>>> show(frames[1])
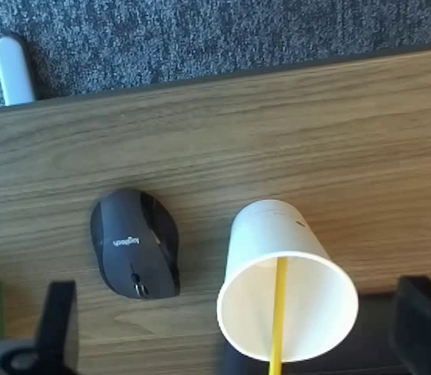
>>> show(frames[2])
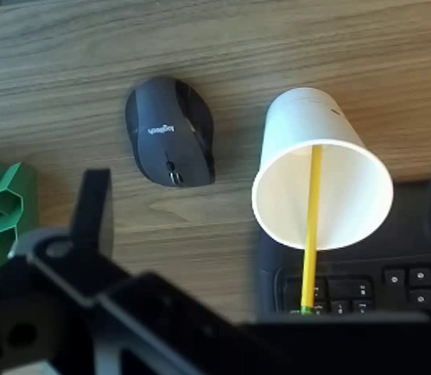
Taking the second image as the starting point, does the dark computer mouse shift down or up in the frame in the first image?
down

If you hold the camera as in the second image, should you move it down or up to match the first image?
up

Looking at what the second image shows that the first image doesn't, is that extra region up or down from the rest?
down

